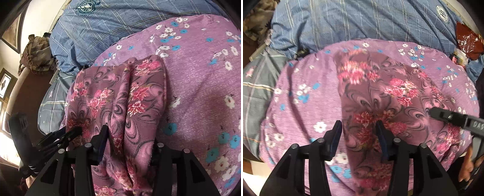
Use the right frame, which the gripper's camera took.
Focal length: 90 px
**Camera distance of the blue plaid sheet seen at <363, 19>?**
296 millimeters

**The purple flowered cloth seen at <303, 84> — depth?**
248 millimeters

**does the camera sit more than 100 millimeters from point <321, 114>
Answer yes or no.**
yes

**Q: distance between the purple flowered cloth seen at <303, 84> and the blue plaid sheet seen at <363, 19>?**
360 millimeters

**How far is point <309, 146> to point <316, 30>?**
465 millimeters

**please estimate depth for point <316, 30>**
313 millimeters

